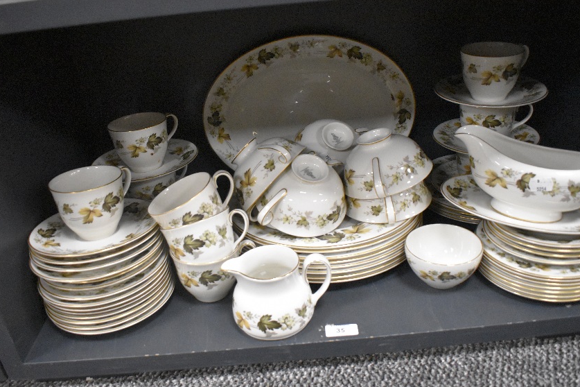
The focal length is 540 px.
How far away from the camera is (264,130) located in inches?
46.1

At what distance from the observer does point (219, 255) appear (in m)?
0.91

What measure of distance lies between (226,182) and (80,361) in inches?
20.4

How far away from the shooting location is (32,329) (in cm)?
94

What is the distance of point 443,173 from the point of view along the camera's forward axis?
3.75ft

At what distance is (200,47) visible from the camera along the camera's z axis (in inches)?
44.0

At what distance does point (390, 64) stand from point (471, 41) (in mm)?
179

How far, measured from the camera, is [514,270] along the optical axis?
0.90 m

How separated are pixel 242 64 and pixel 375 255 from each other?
0.48 metres

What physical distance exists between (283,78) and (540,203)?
56 cm

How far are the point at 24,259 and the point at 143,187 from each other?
0.79 feet

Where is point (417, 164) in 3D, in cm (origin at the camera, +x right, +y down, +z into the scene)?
(23, -5, 96)

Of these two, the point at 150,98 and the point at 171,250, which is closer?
the point at 171,250

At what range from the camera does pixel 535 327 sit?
88 centimetres

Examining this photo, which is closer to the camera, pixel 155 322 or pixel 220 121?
pixel 155 322

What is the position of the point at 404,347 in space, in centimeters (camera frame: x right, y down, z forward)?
(19, 26, 89)

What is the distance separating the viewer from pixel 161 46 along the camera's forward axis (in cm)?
112

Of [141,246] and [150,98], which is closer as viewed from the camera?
[141,246]

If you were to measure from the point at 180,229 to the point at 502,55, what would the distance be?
2.20 feet

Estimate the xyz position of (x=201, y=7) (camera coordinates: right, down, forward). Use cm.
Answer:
(-11, -23, 68)

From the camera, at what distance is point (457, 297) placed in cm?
94
